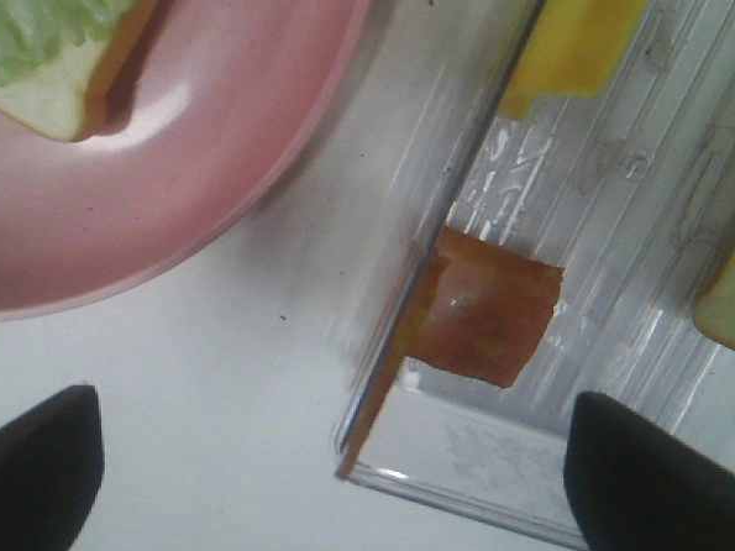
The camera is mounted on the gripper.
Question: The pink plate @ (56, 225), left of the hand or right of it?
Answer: From the hand's current position, the pink plate @ (56, 225) is to the left.

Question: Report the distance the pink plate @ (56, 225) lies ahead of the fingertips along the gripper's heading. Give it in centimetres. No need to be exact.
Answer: Projected onto the approach axis, the distance from the fingertips to the pink plate @ (56, 225) comes to 7cm.

